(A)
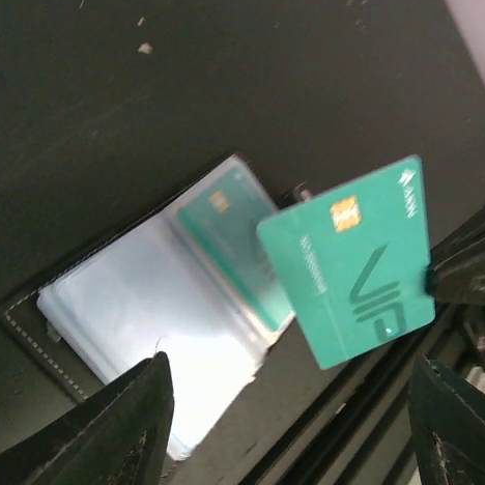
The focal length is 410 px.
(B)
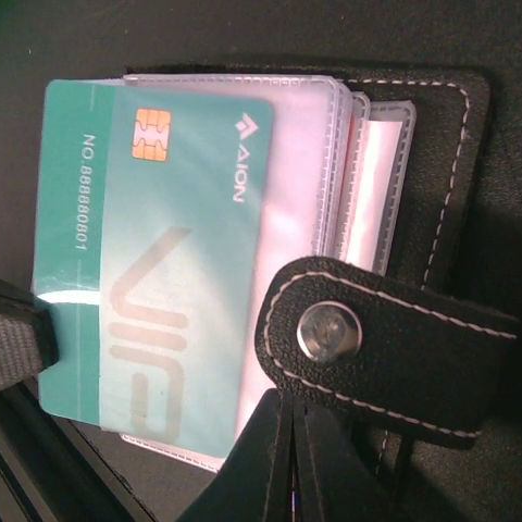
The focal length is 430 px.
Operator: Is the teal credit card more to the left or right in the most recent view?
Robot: left
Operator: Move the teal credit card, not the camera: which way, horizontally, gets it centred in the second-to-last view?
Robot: left
